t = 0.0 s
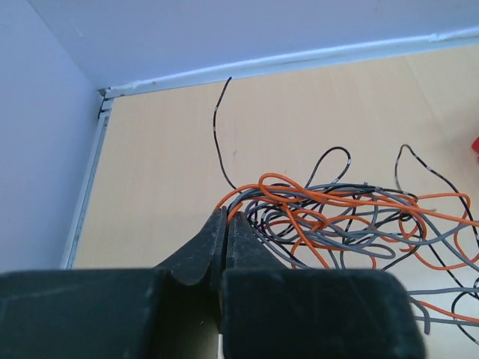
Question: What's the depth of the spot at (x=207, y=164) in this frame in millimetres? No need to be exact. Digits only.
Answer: 425

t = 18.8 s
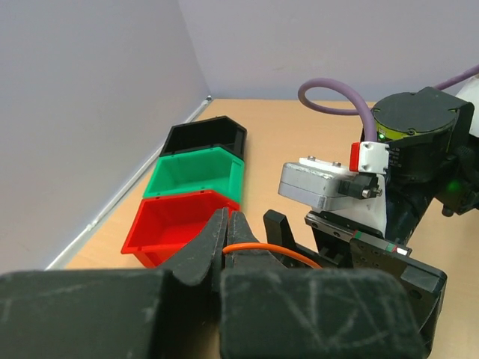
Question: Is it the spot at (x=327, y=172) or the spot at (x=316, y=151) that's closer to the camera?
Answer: spot at (x=327, y=172)

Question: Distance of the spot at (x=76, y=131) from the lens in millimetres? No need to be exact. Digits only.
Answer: 605

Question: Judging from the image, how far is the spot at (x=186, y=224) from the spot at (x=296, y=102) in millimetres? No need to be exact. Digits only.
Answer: 454

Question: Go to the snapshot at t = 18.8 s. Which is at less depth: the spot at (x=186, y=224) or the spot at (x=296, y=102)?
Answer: spot at (x=186, y=224)

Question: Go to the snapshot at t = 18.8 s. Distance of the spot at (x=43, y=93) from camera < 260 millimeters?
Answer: no

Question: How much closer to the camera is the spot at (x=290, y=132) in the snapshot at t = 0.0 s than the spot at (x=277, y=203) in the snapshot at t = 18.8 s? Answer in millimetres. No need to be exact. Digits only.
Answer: 130

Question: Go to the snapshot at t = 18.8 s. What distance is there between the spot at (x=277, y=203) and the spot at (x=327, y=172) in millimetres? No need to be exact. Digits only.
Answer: 376

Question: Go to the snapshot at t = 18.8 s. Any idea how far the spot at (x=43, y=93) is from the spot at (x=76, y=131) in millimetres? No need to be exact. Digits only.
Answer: 93

